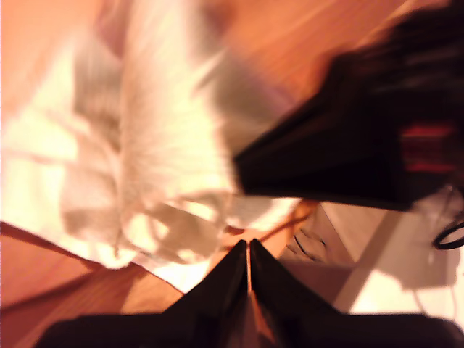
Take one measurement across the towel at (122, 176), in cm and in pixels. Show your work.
Actual size ≈ 15.3 cm
Opposite edges: (53, 242), (243, 65)
Size in pixels = √((243 − 53)² + (242 − 65)²) = 260 px
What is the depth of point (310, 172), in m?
0.15
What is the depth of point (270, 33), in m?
0.23
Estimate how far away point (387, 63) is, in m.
0.12
